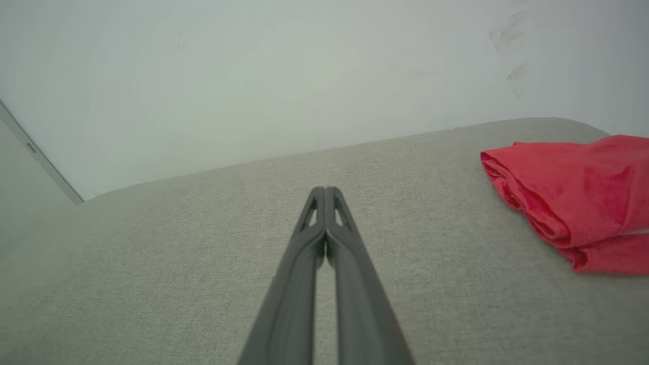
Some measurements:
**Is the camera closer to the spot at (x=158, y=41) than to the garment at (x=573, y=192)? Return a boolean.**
false

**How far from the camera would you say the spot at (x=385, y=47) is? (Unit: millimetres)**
550 mm, roughly.

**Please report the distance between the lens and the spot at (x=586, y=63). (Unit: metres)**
It's 0.506 m away.

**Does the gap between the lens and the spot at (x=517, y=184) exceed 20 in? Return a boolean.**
false

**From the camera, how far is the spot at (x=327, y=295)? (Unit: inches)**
Approximately 8.3 in.

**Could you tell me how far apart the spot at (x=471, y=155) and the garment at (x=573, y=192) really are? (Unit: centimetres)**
14.1 cm

